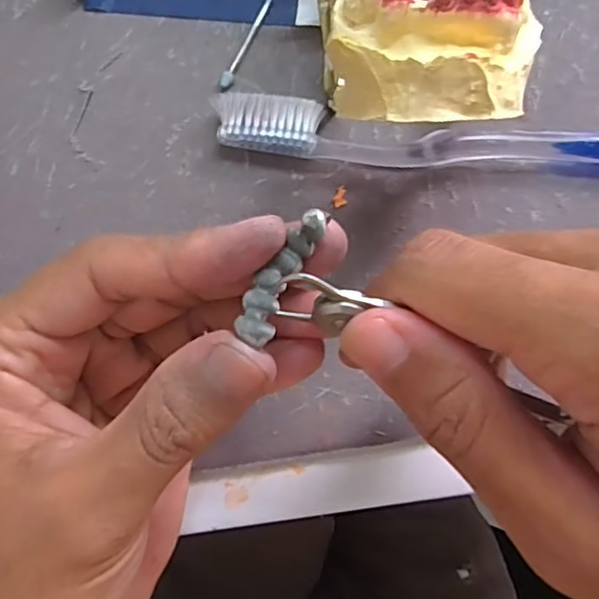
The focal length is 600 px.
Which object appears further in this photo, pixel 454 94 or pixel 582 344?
pixel 454 94

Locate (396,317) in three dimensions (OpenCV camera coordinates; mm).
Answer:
(19, 3, 122)

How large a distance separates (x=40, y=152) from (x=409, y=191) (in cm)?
13.8

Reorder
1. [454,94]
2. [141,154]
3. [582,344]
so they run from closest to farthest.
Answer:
[582,344]
[454,94]
[141,154]

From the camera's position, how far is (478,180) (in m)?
0.220

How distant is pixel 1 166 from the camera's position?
0.216 m

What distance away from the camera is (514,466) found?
0.116 m

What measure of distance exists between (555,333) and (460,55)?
76mm

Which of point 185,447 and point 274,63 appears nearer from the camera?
point 185,447

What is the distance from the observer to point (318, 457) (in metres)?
0.204

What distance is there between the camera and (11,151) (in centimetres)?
21.7

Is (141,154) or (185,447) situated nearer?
(185,447)

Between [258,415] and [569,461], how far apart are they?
0.358 feet

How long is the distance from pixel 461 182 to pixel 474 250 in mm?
111

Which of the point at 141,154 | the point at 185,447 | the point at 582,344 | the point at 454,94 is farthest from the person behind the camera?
the point at 141,154

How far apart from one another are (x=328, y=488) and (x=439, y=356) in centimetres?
10.0

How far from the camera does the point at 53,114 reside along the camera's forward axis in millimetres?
220

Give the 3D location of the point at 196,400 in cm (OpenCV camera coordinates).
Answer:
(-2.2, 2.1, 12.7)

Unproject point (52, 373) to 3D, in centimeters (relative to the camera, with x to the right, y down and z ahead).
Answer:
(-6.4, 1.9, 15.2)

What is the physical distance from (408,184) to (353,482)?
106mm

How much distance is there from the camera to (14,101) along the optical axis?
0.722ft

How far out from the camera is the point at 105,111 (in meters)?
0.221

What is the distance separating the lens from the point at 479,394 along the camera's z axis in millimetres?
118
